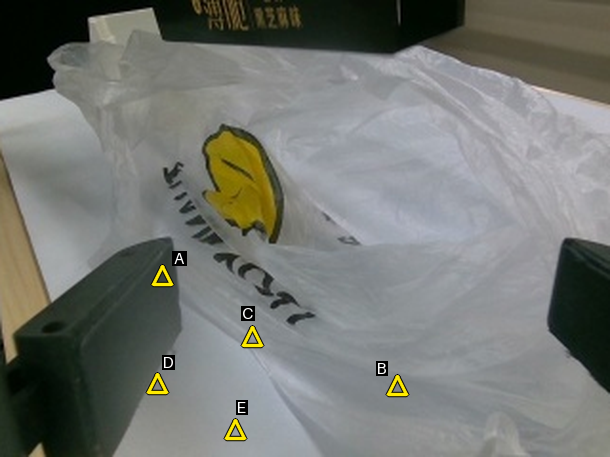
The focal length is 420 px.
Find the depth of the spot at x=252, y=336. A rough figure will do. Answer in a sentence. The spot at x=252, y=336 has a depth from the camera of 215 mm.
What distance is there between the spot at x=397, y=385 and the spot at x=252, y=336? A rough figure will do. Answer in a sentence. A straight line from the spot at x=397, y=385 to the spot at x=252, y=336 would be 77 mm long.
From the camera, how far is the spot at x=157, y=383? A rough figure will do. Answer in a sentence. The camera is separated from the spot at x=157, y=383 by 198 mm.
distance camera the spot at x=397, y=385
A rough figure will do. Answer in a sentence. The estimated depth of the spot at x=397, y=385 from the camera is 184 mm.
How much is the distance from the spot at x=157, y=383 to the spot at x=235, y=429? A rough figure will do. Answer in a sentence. Measured point to point, the spot at x=157, y=383 and the spot at x=235, y=429 are 47 mm apart.
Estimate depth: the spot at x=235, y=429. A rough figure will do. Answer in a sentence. The spot at x=235, y=429 appears at a camera distance of 177 mm.
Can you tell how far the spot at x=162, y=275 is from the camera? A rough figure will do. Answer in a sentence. The distance from the camera to the spot at x=162, y=275 is 86 mm.
